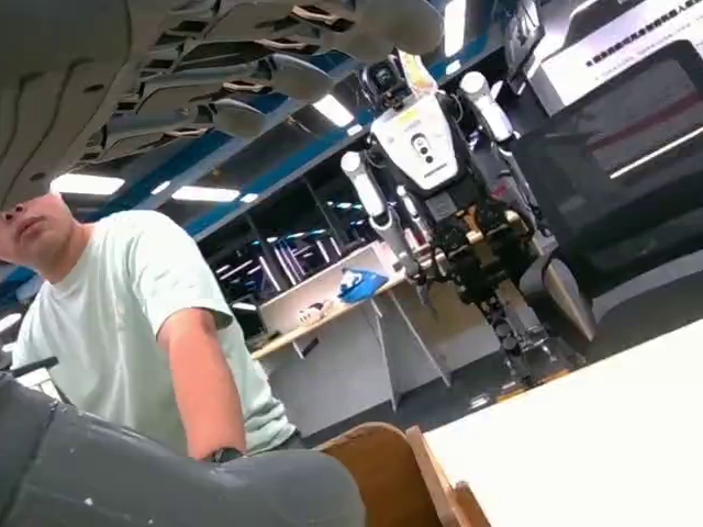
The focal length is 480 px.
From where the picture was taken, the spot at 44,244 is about 0.80 m away.
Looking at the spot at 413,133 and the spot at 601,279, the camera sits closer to the spot at 601,279.
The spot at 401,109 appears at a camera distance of 1.91 m.
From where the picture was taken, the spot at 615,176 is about 1.27 m away.
